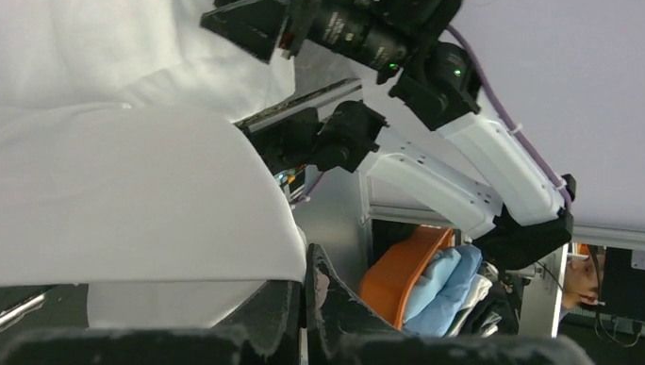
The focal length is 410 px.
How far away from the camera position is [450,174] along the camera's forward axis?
540 millimetres

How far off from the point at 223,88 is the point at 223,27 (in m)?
0.110

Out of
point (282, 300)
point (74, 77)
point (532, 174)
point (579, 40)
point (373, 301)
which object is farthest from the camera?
point (373, 301)

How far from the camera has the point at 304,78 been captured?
664mm

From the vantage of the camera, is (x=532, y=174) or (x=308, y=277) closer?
(x=308, y=277)

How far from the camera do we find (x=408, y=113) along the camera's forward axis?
839 mm

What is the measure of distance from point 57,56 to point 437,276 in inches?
28.54

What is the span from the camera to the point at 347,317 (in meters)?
0.079

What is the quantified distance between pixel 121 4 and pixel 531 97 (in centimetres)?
65.2

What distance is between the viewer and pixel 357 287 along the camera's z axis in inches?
35.86

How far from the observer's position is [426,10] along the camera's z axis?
1.220 ft

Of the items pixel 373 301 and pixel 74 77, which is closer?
pixel 74 77

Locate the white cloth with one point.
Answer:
(91, 190)

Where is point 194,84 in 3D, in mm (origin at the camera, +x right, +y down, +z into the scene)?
(-145, -111, 461)

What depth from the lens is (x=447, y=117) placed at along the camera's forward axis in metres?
0.435

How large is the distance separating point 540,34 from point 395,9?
0.428 metres

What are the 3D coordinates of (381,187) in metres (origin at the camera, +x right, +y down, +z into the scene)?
(0.131, 0.011, 0.922)

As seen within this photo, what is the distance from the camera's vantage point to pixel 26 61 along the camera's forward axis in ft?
1.014
